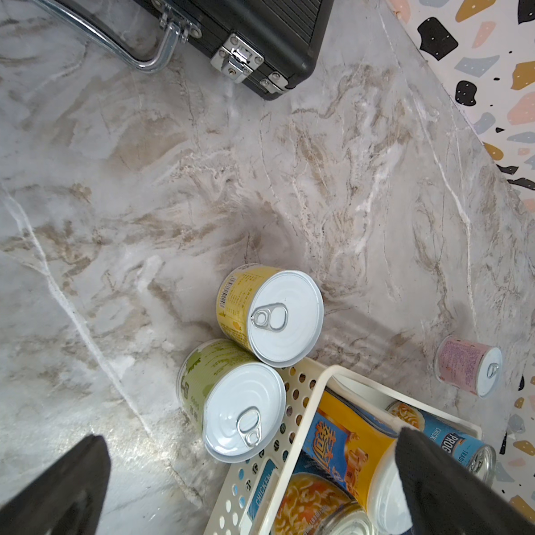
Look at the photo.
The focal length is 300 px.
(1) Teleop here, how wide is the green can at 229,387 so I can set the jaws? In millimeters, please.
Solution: It's about 72 millimeters across.
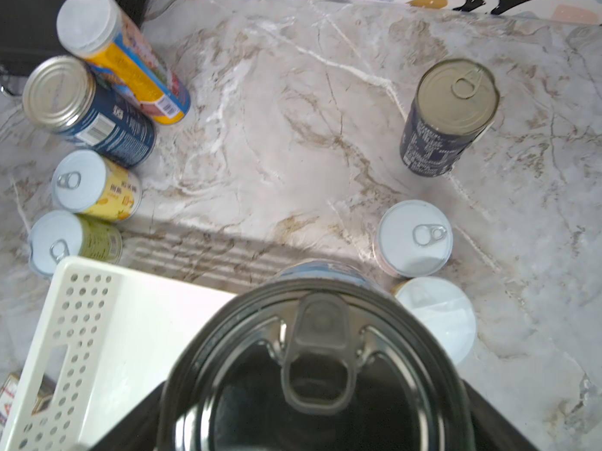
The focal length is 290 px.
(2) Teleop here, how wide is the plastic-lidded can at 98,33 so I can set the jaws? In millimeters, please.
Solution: It's about 62 millimeters across.
